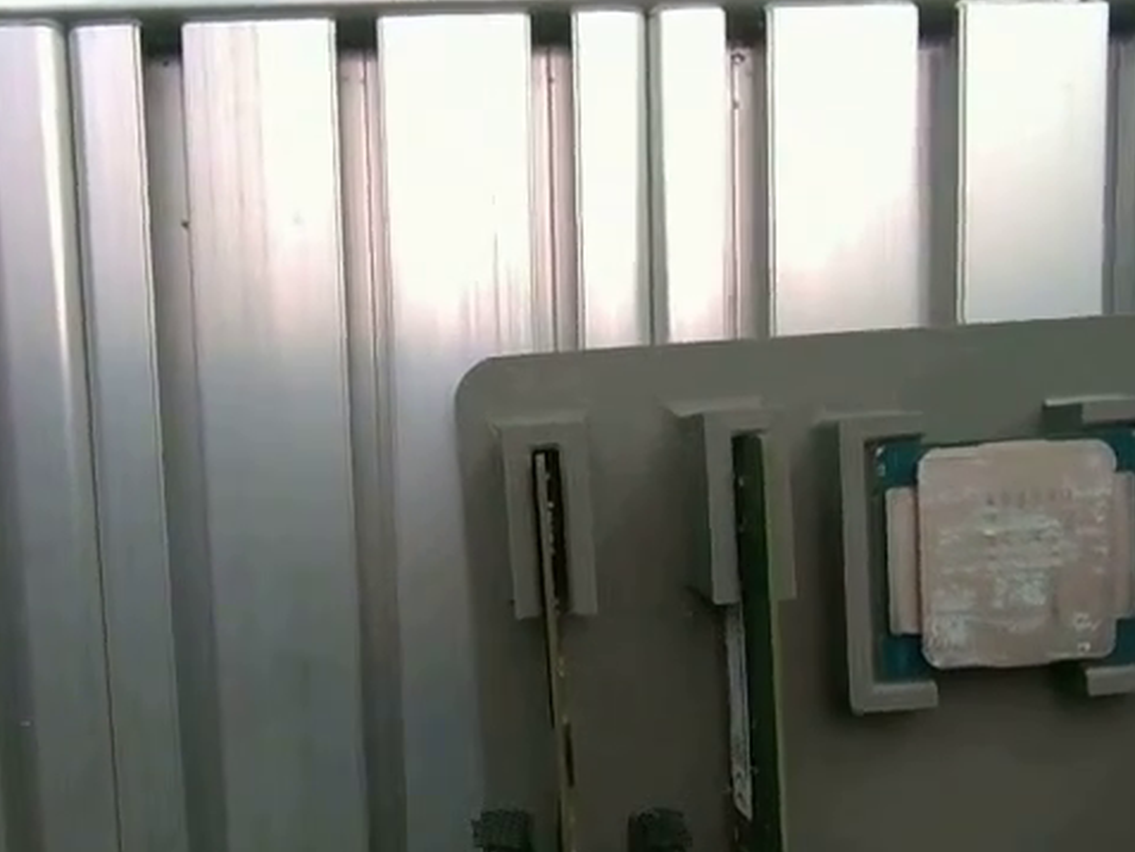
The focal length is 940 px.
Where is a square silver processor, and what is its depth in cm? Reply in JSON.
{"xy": [1026, 534], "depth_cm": 17.5}
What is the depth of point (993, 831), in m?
0.194
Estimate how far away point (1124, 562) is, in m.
0.177
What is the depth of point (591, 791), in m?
0.191
